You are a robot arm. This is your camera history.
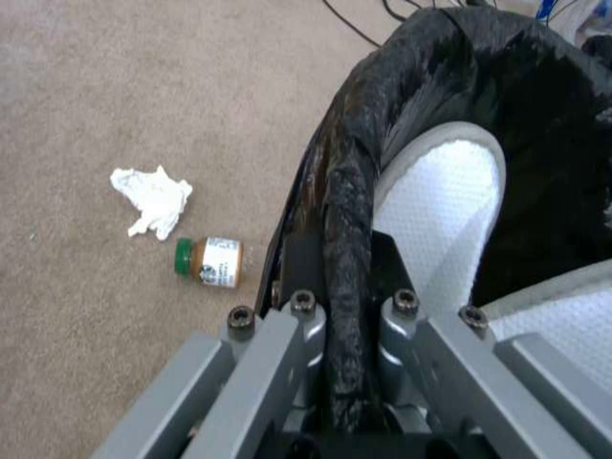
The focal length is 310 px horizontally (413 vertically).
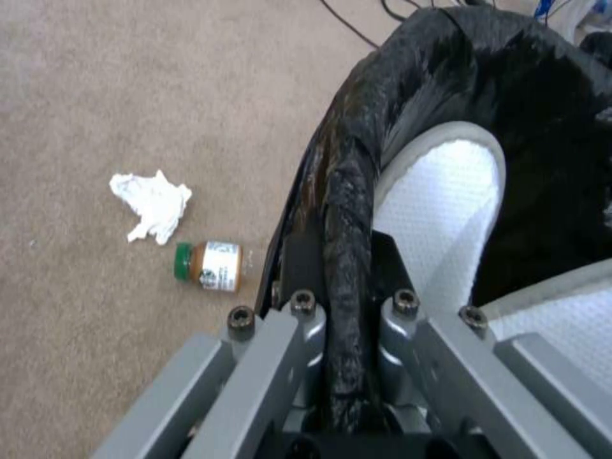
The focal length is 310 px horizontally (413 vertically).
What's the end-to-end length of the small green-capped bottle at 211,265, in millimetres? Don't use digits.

Ninety-one millimetres.

